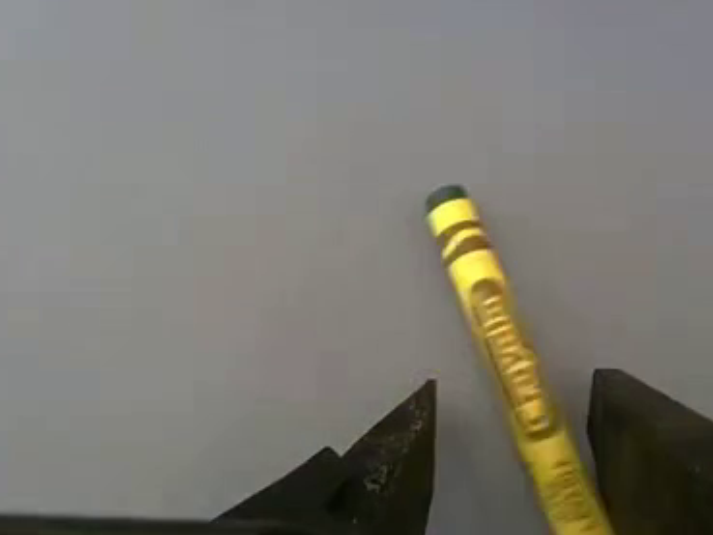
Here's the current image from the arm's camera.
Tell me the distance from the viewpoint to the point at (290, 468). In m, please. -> Approximately 0.105 meters.
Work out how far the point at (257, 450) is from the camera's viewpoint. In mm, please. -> The camera is 107 millimeters from the point at (257, 450).
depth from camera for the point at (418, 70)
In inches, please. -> About 5.0 inches.
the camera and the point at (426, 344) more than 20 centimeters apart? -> No.
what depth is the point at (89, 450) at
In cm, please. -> Roughly 11.3 centimeters.
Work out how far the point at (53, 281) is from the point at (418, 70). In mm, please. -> It's about 82 millimeters.
